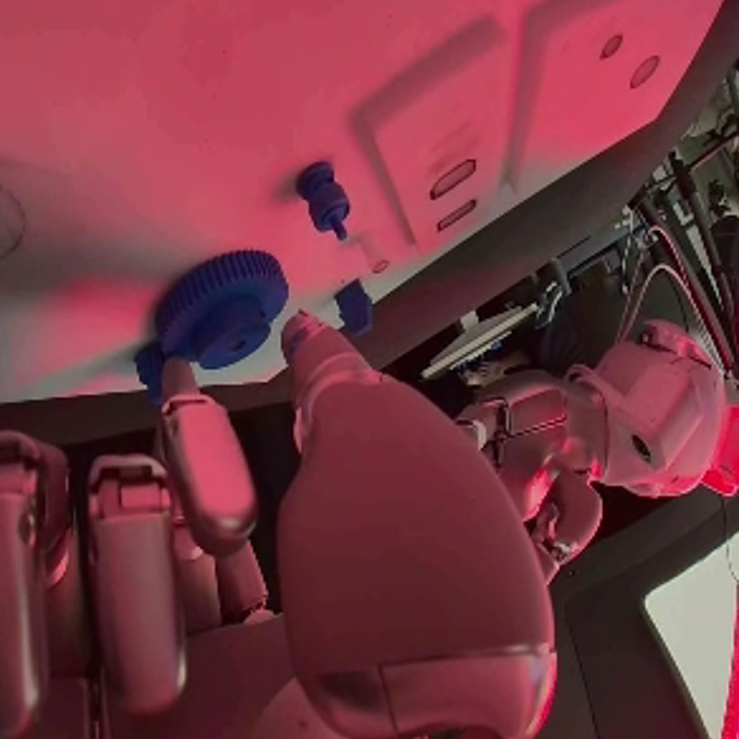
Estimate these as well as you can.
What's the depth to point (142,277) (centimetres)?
The camera is separated from point (142,277) by 10.3 cm.
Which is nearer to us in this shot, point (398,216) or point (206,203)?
Looking at point (398,216) and point (206,203), the camera sits closer to point (206,203).
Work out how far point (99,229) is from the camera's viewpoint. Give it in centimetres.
Point (99,229) appears at a camera distance of 7.4 cm.
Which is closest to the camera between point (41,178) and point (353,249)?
Between point (41,178) and point (353,249), the one that comes first in depth is point (41,178).
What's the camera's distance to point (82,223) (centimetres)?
From the lens, point (82,223) is about 6.9 cm away.
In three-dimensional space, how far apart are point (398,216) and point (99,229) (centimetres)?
Straight-line distance, point (398,216) to point (99,229): 13.8 cm.
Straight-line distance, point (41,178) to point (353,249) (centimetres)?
Point (353,249) lies at a distance from point (41,178) of about 14.7 cm.
